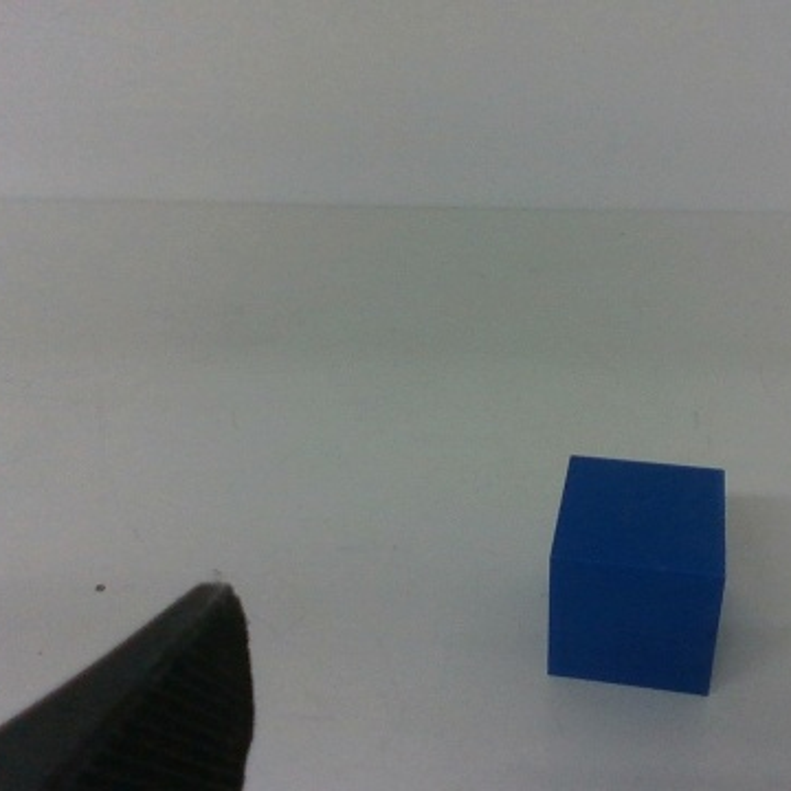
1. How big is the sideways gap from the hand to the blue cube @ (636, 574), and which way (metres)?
It comes to 0.031 metres right.
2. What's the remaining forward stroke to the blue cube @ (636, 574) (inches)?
Still 5.6 inches.
